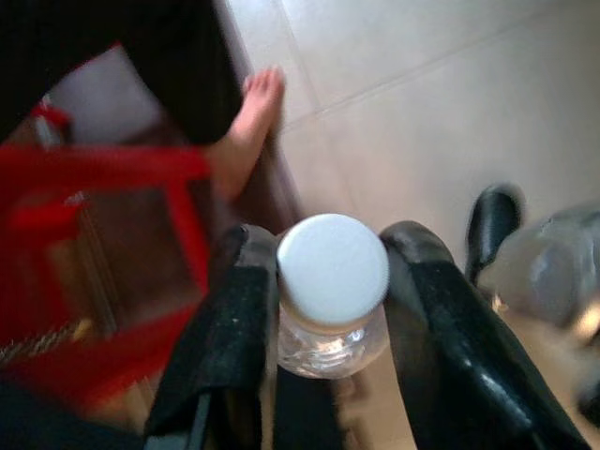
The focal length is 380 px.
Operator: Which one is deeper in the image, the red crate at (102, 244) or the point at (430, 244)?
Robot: The red crate at (102, 244).
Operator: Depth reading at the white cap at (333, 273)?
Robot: Approximately 8.6 cm.
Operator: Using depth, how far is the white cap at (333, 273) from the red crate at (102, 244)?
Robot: Approximately 85.4 cm.
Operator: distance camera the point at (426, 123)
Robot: Approximately 62.4 cm.
